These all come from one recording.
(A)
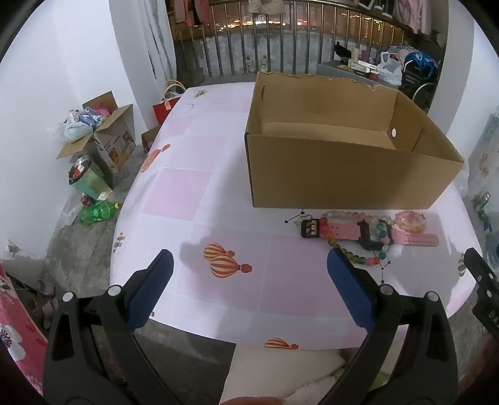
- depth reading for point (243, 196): 27.1 centimetres
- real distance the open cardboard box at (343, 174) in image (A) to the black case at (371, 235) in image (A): 9.0 centimetres
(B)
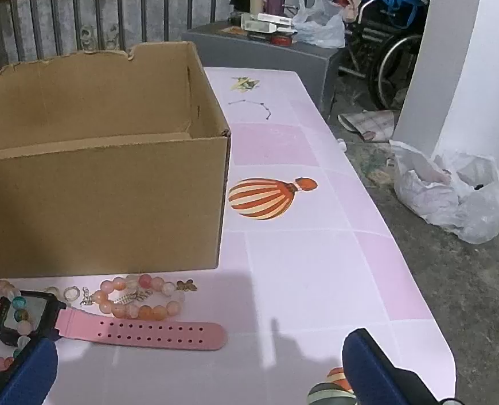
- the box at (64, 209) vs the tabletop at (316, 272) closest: The box
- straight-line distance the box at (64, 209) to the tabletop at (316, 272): 19.3 centimetres
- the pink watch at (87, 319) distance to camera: 21.1 centimetres
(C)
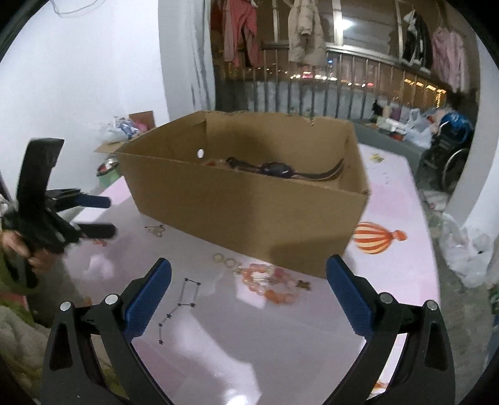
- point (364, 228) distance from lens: 23.5 centimetres
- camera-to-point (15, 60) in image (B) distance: 194.6 centimetres
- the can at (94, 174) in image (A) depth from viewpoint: 81.6 centimetres
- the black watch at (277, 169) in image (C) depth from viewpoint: 34.5 centimetres
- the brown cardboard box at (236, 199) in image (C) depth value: 16.1 centimetres
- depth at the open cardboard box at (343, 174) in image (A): 18.6 centimetres
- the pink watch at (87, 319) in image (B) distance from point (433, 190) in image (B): 114.9 centimetres
